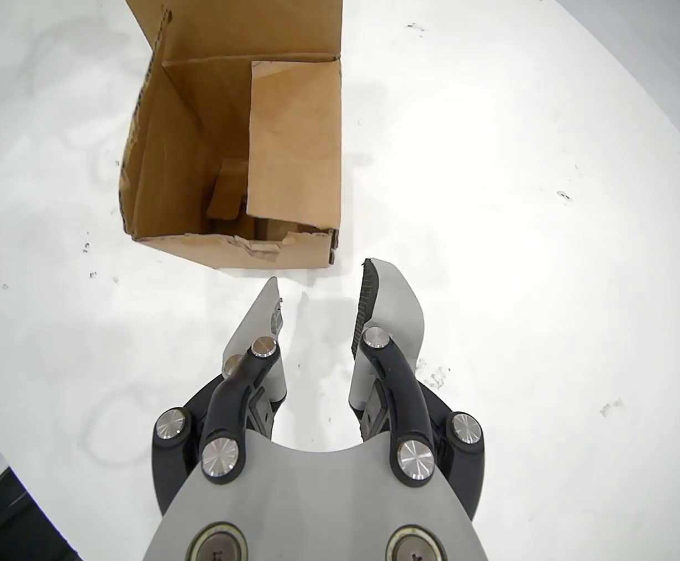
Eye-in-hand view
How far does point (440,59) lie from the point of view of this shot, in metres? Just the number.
0.203

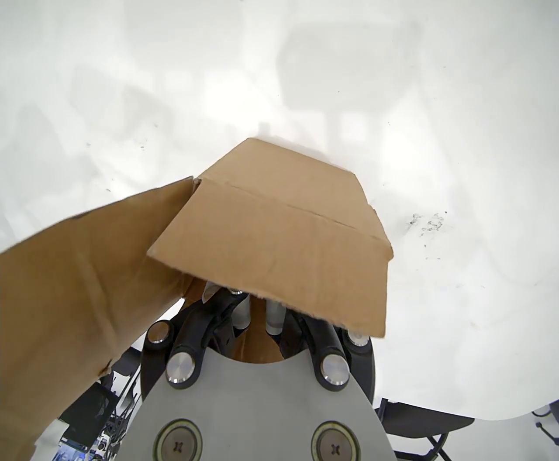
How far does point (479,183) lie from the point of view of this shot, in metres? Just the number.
0.124

